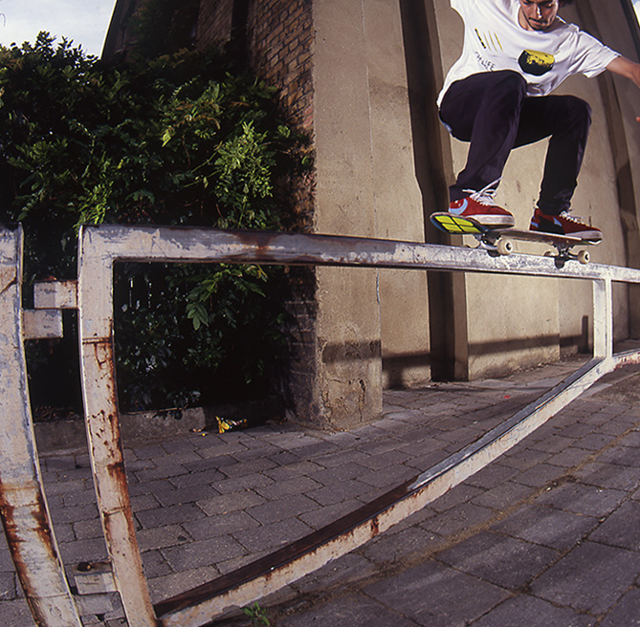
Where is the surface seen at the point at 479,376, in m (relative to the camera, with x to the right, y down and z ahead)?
(1.82, 0.71, 5.75)

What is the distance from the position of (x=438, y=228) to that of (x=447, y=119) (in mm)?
1190

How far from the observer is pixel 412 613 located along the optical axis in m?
1.63

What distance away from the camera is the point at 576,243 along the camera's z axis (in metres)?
5.12

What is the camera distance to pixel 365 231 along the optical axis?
14.2 feet

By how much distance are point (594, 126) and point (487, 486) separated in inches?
278

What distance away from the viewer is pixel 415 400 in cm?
479

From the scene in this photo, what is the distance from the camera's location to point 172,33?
7.05 m

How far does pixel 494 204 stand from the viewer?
4.85 meters

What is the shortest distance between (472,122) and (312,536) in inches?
193

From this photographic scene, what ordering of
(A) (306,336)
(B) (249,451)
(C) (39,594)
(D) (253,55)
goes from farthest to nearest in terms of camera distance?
1. (D) (253,55)
2. (A) (306,336)
3. (B) (249,451)
4. (C) (39,594)

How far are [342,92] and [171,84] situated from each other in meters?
1.47

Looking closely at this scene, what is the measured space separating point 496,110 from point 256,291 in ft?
10.3

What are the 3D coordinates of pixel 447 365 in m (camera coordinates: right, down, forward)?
(1.45, 0.59, 5.73)

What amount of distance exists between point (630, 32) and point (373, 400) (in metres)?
8.50

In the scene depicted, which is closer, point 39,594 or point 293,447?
point 39,594

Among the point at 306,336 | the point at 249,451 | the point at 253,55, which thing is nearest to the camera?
the point at 249,451

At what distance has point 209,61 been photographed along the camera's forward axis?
197 inches

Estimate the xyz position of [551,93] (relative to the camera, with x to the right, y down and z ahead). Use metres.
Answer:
(2.59, -2.47, 5.51)

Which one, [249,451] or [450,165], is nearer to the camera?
[249,451]

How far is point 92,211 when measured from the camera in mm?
3799

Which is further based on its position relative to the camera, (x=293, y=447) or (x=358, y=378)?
(x=358, y=378)

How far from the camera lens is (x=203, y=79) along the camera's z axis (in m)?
4.88
